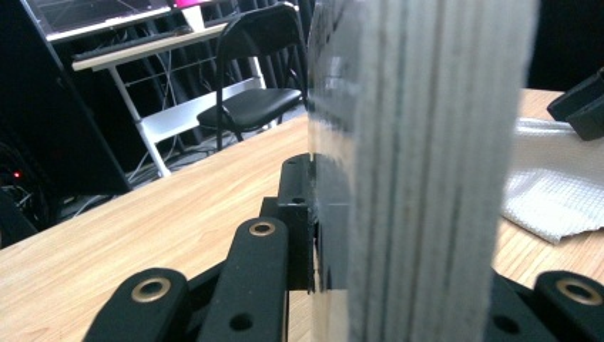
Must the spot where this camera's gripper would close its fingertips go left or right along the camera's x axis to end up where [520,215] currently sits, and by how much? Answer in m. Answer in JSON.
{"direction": "right", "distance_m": 0.162}

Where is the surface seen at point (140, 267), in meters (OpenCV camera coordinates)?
(-0.157, 0.093, 0.298)

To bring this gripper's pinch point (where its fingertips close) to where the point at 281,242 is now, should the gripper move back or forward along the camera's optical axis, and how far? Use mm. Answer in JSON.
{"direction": "back", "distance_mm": 36}

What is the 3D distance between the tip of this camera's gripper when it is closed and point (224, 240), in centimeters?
22.0

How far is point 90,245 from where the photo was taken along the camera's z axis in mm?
346

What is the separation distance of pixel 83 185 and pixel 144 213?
1.557m

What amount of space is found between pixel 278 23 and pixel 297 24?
0.099 m

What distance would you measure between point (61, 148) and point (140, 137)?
37.3cm

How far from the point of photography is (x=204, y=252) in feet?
0.972

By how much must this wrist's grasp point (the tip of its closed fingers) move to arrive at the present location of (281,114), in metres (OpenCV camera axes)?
(-0.093, -0.238, 1.143)

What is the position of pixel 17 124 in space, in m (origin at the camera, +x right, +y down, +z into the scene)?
(-1.369, -0.226, 1.480)

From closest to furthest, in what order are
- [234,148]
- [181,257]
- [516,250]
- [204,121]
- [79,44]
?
[516,250] → [181,257] → [234,148] → [204,121] → [79,44]

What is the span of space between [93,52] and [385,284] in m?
1.697

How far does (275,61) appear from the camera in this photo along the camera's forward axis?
218.8 cm

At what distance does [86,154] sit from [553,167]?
5.725ft

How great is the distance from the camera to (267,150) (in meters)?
0.468

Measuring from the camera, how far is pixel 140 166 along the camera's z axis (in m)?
1.852

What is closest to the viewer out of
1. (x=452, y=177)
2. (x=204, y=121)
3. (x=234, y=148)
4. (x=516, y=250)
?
(x=452, y=177)

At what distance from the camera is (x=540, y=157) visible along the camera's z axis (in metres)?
0.250

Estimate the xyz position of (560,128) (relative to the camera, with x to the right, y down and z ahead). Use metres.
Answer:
(0.202, -0.033, 0.239)

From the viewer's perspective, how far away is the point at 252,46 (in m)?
1.101

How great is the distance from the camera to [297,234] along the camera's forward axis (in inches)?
3.86

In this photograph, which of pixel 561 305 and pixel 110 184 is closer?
pixel 561 305

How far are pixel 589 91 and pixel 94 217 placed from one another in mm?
536

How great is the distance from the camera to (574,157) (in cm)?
24.0

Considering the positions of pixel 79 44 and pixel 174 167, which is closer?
pixel 79 44

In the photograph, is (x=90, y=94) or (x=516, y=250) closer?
(x=516, y=250)
